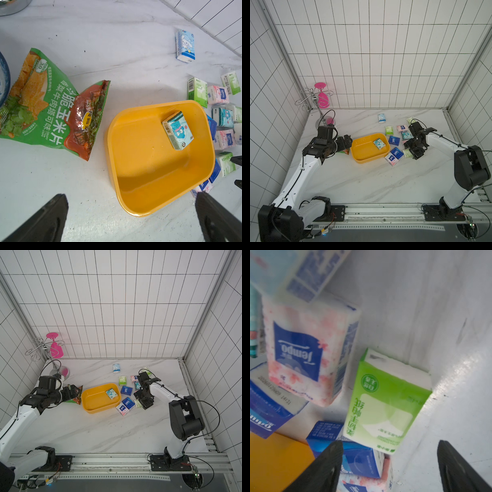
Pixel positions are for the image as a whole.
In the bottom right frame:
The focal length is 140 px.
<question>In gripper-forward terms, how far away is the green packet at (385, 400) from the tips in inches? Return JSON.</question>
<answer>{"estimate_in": 0.5}</answer>
